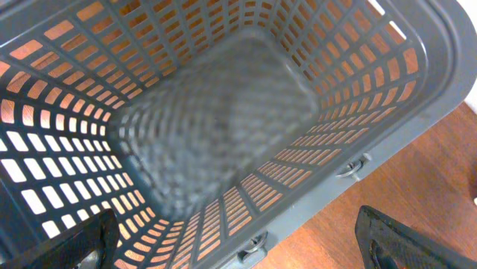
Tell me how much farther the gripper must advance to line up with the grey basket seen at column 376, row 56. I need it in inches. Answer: 9.1in along the approach axis.
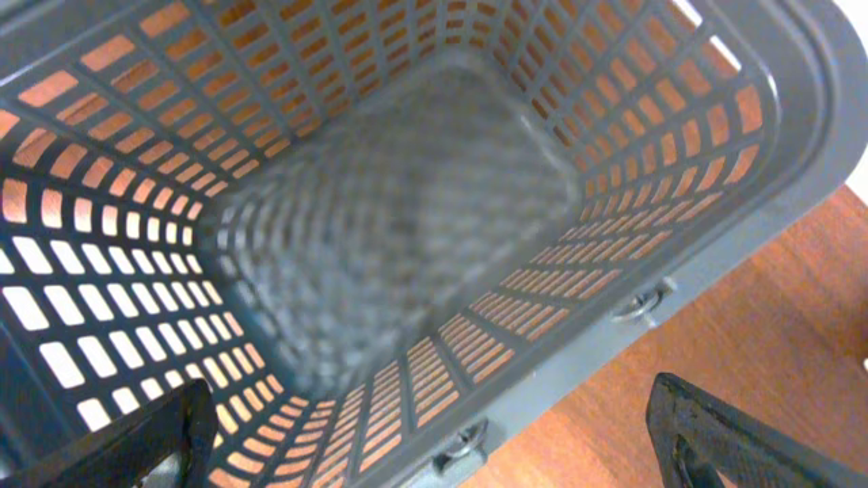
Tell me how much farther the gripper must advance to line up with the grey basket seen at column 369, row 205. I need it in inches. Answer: 13.8in along the approach axis.
